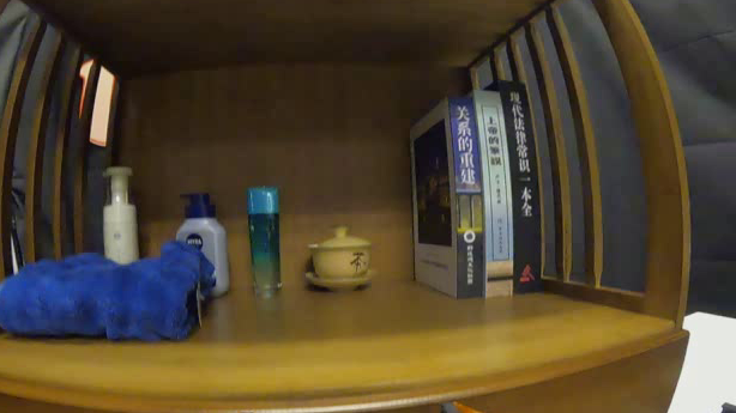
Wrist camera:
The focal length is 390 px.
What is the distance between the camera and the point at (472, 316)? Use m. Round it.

0.32 meters

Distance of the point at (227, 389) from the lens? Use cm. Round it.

17 centimeters

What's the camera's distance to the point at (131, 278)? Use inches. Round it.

10 inches

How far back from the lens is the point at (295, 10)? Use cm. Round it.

41 centimeters

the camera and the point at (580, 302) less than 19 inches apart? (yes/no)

Yes

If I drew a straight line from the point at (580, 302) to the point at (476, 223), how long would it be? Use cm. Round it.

15 centimeters

